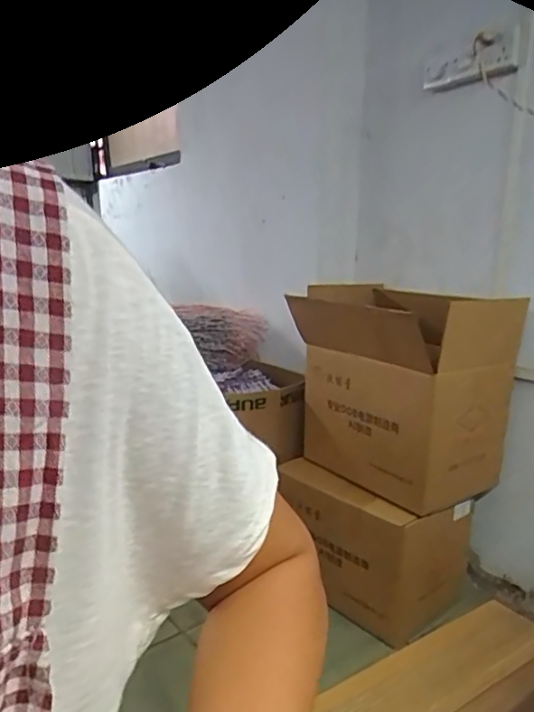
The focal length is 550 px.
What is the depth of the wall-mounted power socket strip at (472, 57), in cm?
135.7
